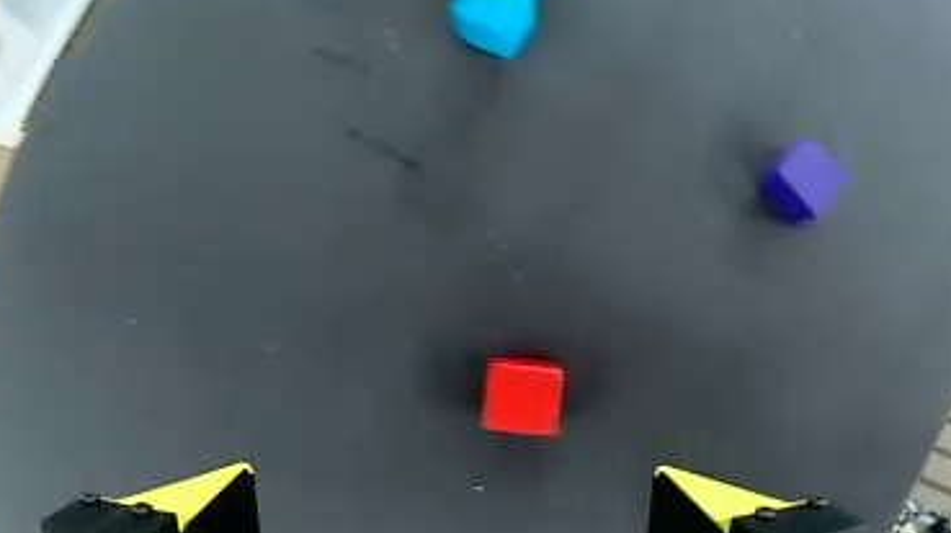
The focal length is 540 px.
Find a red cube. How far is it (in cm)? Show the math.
Position in the image: (524, 387)
Opposite edges: (486, 394), (561, 400)
Span in the image = √((561 − 486)² + (400 − 394)²) = 75 px
Real span ≈ 3.2 cm
Distance = focal length × real span ÷ span in the image = 540 × 3.2 ÷ 75 = 23.0 cm
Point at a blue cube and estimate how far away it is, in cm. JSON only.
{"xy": [496, 19], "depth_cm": 24.5}
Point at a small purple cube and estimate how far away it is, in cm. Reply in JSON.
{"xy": [805, 181], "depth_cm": 21.0}
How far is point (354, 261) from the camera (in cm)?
27.7
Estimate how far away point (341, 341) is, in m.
0.27
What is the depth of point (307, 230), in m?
0.28
